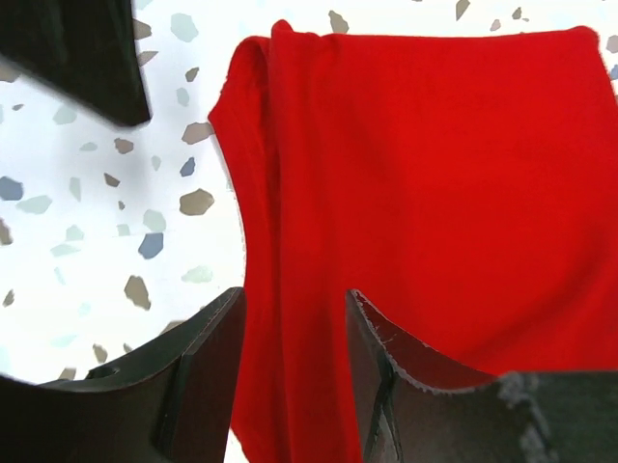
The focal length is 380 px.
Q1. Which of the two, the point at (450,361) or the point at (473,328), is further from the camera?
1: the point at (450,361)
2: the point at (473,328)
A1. 2

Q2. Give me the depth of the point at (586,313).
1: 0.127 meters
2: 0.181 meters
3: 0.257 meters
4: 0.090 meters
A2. 2

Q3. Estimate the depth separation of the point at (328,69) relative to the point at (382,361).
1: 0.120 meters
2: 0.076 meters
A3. 1

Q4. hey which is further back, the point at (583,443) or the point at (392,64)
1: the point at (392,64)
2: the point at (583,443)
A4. 1

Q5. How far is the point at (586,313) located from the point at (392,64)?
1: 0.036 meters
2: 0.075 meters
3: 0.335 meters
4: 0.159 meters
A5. 4

